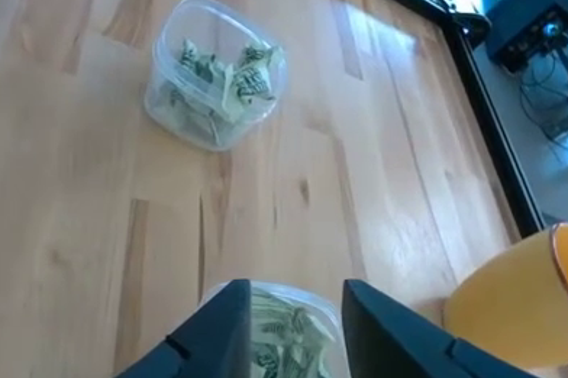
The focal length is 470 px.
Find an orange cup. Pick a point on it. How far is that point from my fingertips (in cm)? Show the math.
Where the fingertips would meet: pixel (309, 305), depth ≈ 10.9 cm
Orange cup: pixel (544, 307), depth ≈ 28.7 cm
Ahead = object depth − fingertip depth = 28.7 − 10.9 = 17.8 cm
Right of the fingertips ≈ 16.1 cm
Down from the fingertips ≈ 3.2 cm
Distance = √(ahead² + right² + down²) = √(17.8² + 16.1² + 3.2²) = 24.2 cm
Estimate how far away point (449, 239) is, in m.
0.423
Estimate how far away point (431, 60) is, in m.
0.594
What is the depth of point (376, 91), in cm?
48.5
